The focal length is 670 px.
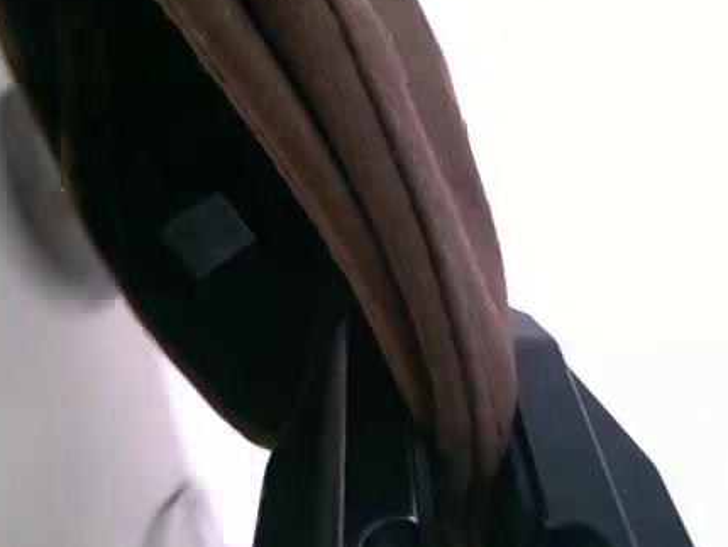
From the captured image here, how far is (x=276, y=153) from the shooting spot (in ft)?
0.204

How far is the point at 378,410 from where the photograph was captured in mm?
65

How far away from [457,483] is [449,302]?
18 millimetres

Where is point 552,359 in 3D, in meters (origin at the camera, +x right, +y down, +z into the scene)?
(0.020, 0.009, 0.072)

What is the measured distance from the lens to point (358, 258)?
0.063 metres

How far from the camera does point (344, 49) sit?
2.38 inches

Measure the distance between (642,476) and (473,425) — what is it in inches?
0.62

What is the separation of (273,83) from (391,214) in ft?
0.052

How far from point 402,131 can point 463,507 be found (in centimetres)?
3.6

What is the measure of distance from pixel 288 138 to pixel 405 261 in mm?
15

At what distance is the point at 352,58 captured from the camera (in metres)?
0.061

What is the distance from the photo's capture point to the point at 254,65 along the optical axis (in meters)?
0.060

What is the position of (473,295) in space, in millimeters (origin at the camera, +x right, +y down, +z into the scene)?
(10, 2, 65)

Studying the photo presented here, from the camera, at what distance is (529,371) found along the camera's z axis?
0.070m

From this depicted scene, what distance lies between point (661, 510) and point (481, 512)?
1.6cm

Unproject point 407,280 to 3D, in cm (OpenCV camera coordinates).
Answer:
(0.4, 0.1, 6.2)

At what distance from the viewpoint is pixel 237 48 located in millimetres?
60

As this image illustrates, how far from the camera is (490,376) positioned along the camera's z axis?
0.065 meters
